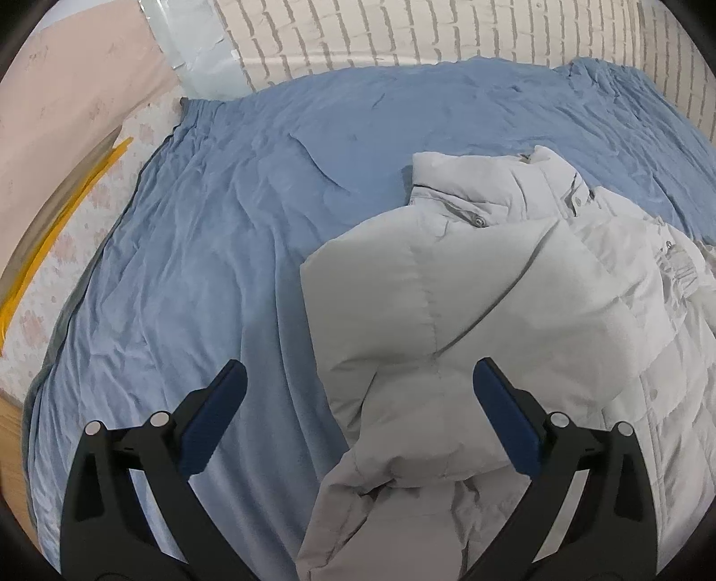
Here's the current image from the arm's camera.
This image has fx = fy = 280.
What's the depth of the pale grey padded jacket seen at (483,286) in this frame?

Its depth is about 7.8 inches.

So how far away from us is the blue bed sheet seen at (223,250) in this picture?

It's 14.6 inches away.

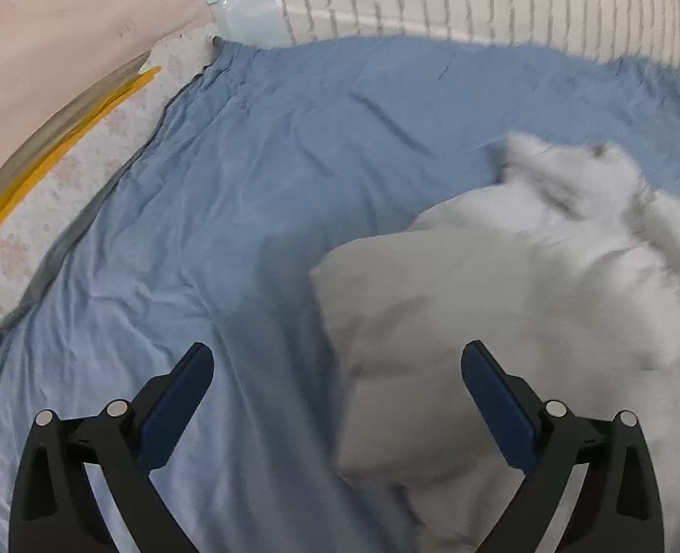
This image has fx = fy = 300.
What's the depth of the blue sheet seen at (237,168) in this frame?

Its depth is about 18.3 inches.

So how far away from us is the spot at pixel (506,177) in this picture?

It's 13.1 inches away.

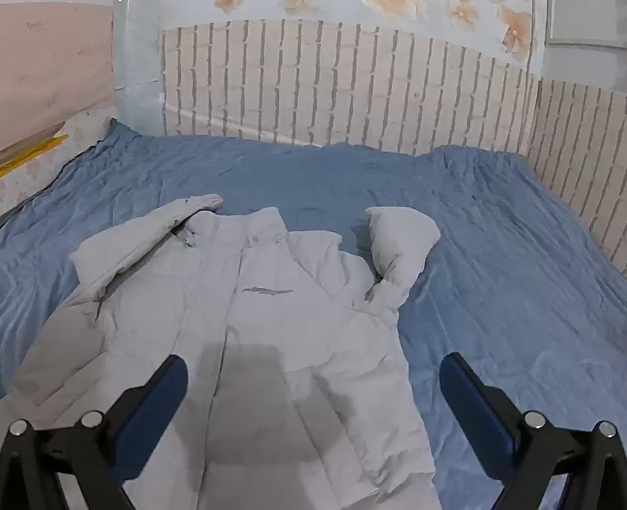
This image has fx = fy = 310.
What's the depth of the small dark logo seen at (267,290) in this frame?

Its depth is about 16.5 inches.

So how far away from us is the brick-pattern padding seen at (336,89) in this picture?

It's 47.3 inches away.

